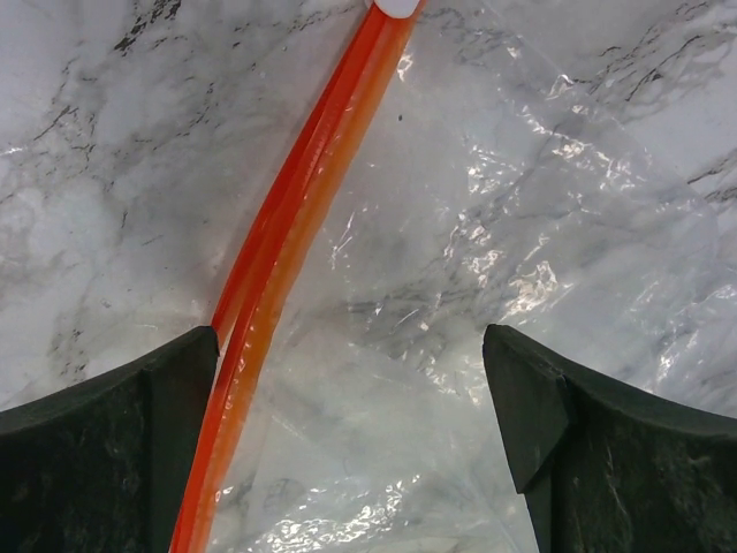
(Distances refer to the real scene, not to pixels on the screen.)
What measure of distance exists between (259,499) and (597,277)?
19.9cm

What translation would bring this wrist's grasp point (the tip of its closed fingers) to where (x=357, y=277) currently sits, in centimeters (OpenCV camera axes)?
(0.2, -1.9, 2.3)

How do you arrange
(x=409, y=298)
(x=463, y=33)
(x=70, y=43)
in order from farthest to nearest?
(x=409, y=298) > (x=463, y=33) > (x=70, y=43)

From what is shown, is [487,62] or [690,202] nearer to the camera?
[487,62]

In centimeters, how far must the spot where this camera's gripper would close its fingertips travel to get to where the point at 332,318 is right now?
3.1

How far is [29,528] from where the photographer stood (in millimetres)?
67

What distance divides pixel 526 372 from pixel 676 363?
0.715 ft

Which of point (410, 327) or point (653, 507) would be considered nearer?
point (653, 507)

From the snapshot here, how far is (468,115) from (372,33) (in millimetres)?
42

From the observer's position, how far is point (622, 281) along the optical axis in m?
0.215

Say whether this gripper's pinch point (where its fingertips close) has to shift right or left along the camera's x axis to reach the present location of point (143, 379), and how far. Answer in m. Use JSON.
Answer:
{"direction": "left", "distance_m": 0.044}

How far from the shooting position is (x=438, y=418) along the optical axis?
23.4 cm

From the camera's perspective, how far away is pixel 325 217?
155mm

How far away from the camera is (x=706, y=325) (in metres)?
0.256

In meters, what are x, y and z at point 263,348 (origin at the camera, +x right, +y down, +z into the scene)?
(-0.041, 0.027, 0.174)

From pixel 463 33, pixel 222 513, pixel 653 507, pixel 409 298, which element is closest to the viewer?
pixel 653 507

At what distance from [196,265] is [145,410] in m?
0.062

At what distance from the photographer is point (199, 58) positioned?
0.120 m

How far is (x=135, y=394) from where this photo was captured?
96mm

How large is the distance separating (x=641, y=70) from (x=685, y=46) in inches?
0.67

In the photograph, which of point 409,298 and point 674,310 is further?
point 674,310

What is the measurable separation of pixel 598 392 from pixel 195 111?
12.3 cm

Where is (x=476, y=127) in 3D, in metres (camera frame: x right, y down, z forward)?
(0.036, -0.051, 0.152)

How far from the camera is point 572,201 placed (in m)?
0.180

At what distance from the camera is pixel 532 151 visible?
16.3cm

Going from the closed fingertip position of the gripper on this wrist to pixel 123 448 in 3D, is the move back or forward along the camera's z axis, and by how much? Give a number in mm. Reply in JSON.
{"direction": "back", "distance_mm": 58}

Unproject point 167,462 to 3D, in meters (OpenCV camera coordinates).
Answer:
(-0.050, 0.045, 0.110)
